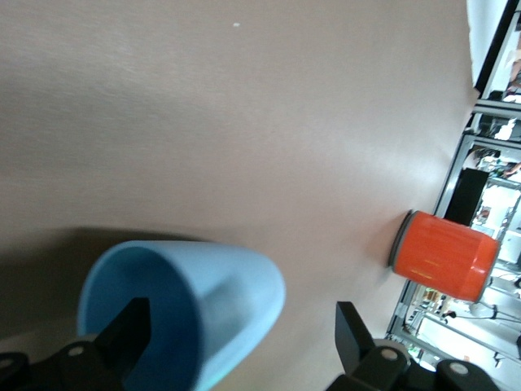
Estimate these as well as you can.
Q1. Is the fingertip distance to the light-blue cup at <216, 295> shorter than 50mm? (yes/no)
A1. yes

